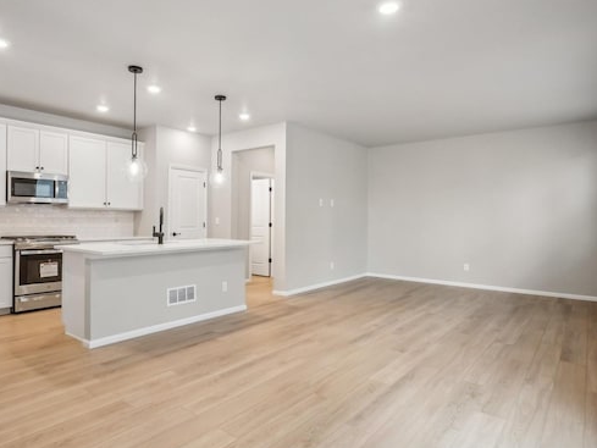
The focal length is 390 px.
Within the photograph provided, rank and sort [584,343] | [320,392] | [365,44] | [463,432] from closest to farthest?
[463,432] < [320,392] < [365,44] < [584,343]

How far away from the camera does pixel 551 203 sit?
634 cm

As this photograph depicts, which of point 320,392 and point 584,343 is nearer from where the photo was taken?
point 320,392

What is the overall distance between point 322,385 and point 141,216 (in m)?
4.68

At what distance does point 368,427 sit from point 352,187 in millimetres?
5658

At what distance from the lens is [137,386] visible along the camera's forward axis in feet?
8.99

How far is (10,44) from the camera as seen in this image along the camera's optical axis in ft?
10.4

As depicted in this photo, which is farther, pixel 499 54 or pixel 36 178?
pixel 36 178

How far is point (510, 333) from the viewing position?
14.2 feet

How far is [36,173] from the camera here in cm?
496

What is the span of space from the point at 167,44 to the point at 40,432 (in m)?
2.96

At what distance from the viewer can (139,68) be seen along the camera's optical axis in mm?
3728

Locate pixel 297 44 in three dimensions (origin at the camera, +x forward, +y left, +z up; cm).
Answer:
(330, 2, 153)

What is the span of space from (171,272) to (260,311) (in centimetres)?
137

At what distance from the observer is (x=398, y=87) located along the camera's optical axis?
4.46 meters

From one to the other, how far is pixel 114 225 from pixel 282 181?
2.89 metres

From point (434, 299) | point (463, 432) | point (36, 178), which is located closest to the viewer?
point (463, 432)

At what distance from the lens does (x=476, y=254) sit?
7001 millimetres

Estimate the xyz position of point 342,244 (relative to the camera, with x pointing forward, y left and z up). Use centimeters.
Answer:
(736, -79, -38)

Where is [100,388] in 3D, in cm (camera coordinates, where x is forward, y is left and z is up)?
(268, 140, -116)

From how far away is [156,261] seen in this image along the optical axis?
398 centimetres

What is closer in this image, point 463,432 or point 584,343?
point 463,432

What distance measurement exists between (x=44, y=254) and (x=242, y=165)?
3.55 m
